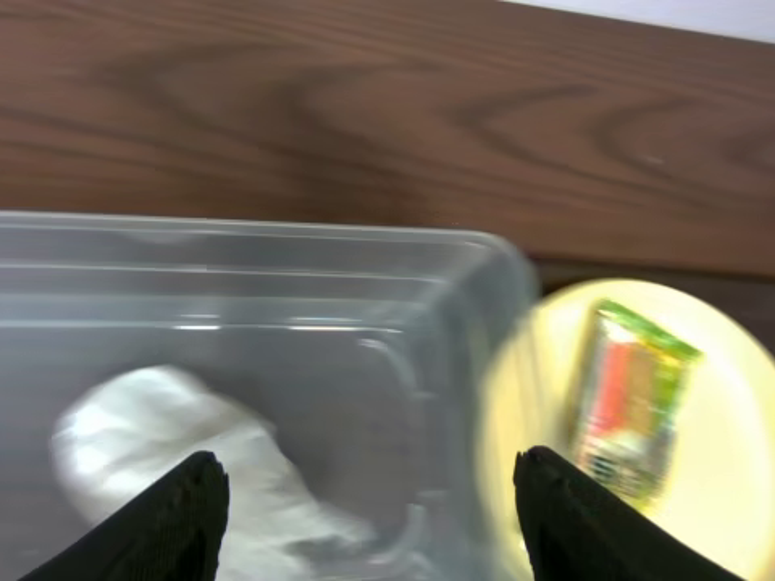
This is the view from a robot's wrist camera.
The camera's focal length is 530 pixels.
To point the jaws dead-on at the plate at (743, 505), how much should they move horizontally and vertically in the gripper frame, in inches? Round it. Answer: 8 inches to the right, then 6 inches down
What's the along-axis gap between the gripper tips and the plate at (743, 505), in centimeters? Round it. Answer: 12 centimeters
